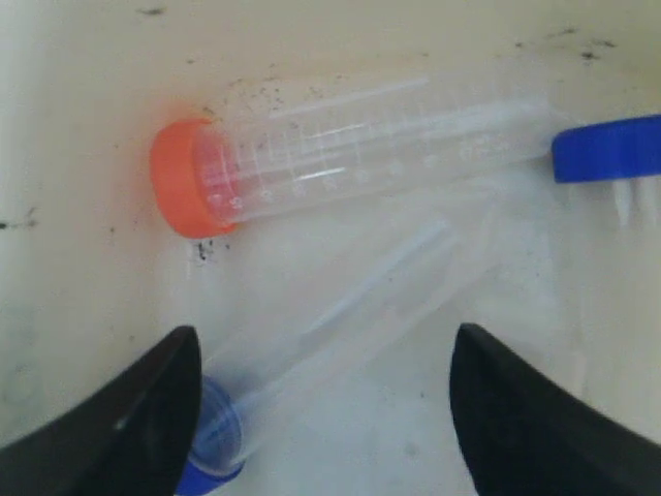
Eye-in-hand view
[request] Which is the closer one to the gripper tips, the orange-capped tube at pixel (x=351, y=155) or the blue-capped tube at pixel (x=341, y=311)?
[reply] the blue-capped tube
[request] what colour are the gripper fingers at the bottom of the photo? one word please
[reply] black
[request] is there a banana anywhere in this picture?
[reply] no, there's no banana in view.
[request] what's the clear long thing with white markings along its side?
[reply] a capped plastic tube
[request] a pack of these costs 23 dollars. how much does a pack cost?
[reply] a pack costs 23 dollars.
